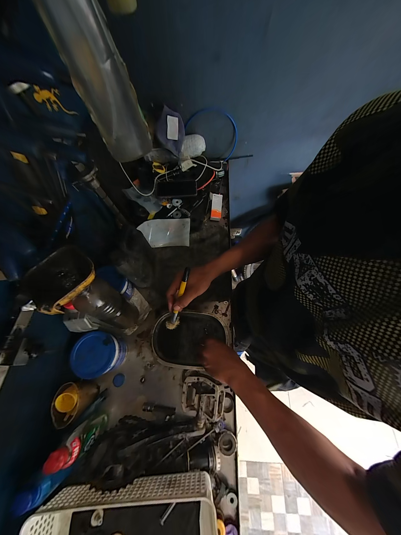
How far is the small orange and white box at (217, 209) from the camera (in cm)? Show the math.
Endpoints: (217, 194), (215, 220)
True span: about 10.6 cm
Span in the image = sqrt((217 - 215)^2 + (220 - 194)^2) = 26 px
Focal length: about 180 px
Depth = focal length * true span / span in the image = 180 * 10.6 / 26 = 73.4 cm
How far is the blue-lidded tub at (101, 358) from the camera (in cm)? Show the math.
Endpoints: (69, 354), (126, 354)
True span: about 15.3 cm
Span in the image = 126 - 69 = 57 px
Depth = focal length * true span / span in the image = 180 * 15.3 / 57 = 48.3 cm
